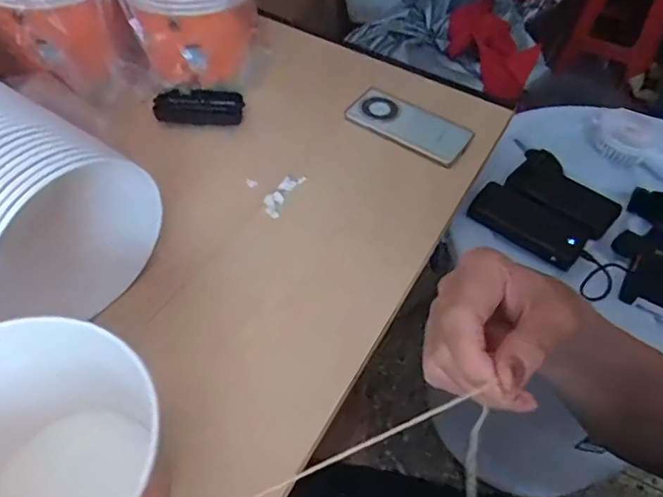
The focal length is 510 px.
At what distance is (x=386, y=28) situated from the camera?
1.28 metres

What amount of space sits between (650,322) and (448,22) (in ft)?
2.83

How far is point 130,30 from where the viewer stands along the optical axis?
1.928 ft

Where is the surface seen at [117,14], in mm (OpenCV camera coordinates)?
(-240, -263, 572)

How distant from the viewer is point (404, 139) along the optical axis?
0.67 meters

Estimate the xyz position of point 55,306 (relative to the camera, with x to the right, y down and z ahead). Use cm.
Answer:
(-28.9, 6.0, 54.1)

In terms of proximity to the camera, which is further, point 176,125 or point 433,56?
point 433,56

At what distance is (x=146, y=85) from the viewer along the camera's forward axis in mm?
633

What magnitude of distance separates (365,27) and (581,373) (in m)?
1.15

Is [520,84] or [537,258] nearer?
[537,258]

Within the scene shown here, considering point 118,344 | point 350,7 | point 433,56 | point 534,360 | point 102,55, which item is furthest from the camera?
point 350,7

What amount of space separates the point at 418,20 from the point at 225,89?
0.77 meters

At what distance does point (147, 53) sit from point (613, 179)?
741mm

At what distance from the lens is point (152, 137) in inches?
24.47

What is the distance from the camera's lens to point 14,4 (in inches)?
22.04

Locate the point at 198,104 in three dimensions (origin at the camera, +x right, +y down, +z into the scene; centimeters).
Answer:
(-17.5, -18.9, 66.7)

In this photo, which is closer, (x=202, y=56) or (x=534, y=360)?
(x=534, y=360)

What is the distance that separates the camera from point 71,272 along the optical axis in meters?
0.54

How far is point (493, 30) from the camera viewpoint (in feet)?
3.98

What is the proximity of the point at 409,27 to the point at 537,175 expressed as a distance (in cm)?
69.3

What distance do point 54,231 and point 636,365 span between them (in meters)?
0.54

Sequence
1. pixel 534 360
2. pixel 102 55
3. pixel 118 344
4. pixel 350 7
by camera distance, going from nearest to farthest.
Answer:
pixel 534 360, pixel 118 344, pixel 102 55, pixel 350 7

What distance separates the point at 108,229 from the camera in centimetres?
51.8
